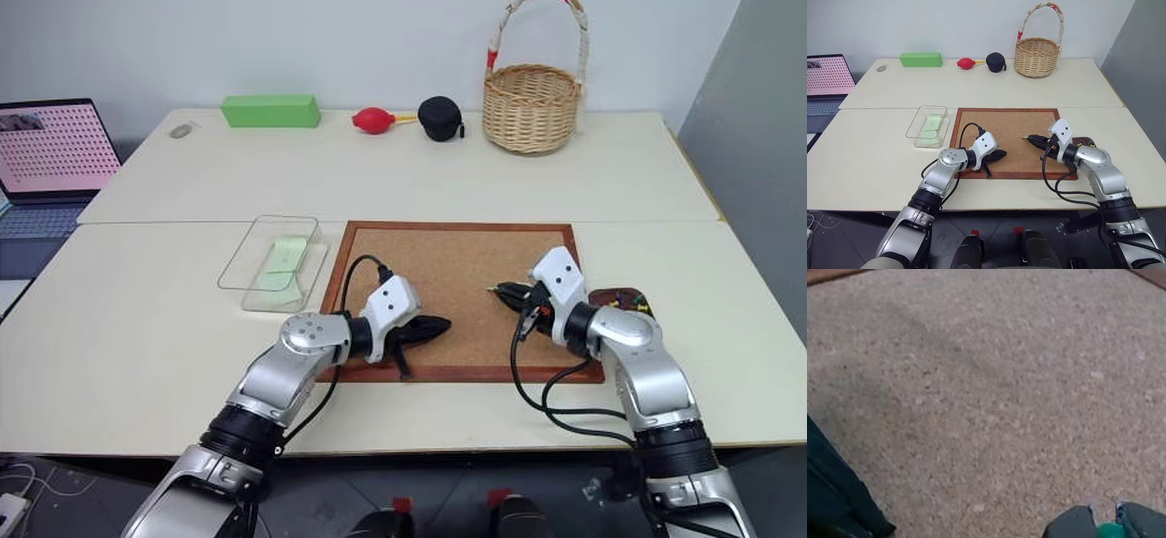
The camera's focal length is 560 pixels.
[request] Please tell me the depth of the surface at (x=1017, y=440) as seen from the camera. Use inches. Round it. Format: JSON
[reply] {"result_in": 8}
[request] Which of the surface at (x=1109, y=460) and the surface at (x=996, y=316) is at the front, depth-wise? Format: JSON
[reply] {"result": "surface at (x=1109, y=460)"}
[request] How far away does the surface at (x=974, y=300) sit from the point where this was shot in inches? Round it. Format: JSON
[reply] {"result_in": 11}
[request] Let me know the depth of the surface at (x=1029, y=517). Use inches. Round it. Format: JSON
[reply] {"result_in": 7}
[request] The surface at (x=999, y=366) — depth in inches? Round it. Format: JSON
[reply] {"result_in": 9}
[request] Next, the distance between the surface at (x=996, y=316) and the surface at (x=1017, y=440). Use inches. Round it. Format: JSON
[reply] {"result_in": 4}
[request] Camera distance of the surface at (x=1152, y=349) in inches? Round it. Format: JSON
[reply] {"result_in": 10}
